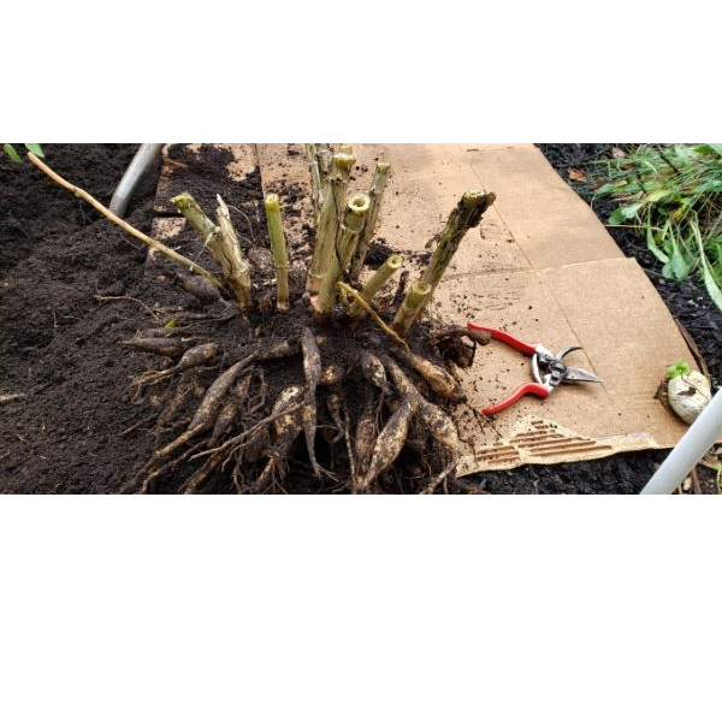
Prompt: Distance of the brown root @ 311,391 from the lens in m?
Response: 1.19

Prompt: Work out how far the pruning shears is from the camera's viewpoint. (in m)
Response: 1.45

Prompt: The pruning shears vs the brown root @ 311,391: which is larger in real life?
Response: pruning shears

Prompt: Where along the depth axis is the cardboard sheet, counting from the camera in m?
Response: 1.57

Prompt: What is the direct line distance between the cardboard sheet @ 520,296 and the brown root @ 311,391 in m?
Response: 0.51

